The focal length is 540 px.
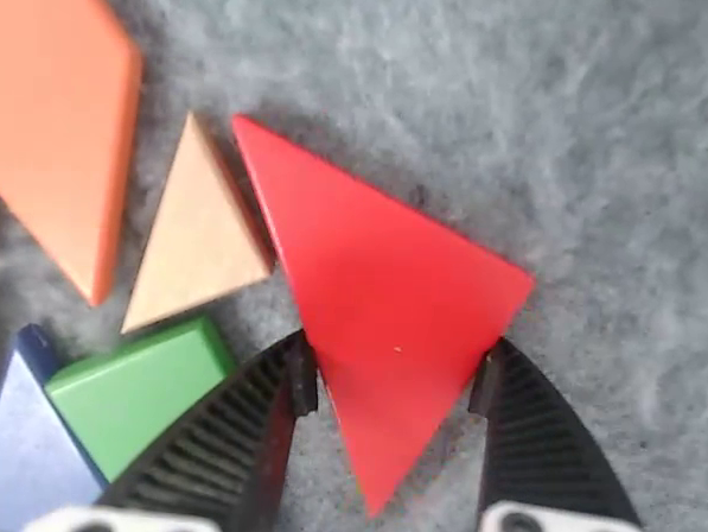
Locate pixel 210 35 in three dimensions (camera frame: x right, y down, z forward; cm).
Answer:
(-2.7, -4.3, 10.1)

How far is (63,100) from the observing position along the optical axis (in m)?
0.094

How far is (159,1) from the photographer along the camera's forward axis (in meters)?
0.099

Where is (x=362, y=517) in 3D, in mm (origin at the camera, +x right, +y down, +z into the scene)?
(2, 63, 136)

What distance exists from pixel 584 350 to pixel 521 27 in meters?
0.070

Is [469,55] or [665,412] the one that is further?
[665,412]

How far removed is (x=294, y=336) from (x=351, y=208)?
3.0 cm

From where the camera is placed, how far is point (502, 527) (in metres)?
0.073

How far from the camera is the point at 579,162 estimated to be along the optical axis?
0.361ft

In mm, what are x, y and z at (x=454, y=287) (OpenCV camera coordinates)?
(20, 4, 109)

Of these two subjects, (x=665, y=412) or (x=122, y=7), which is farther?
(x=665, y=412)

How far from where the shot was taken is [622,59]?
10.4 cm

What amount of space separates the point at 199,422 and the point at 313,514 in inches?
2.32

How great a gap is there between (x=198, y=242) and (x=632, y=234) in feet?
0.295

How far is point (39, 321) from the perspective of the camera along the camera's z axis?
0.118 m

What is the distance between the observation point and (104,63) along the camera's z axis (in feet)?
0.306

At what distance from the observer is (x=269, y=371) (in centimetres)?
10.5

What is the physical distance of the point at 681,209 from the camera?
0.113m

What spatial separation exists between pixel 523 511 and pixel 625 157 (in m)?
0.073

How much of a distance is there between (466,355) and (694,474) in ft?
0.232
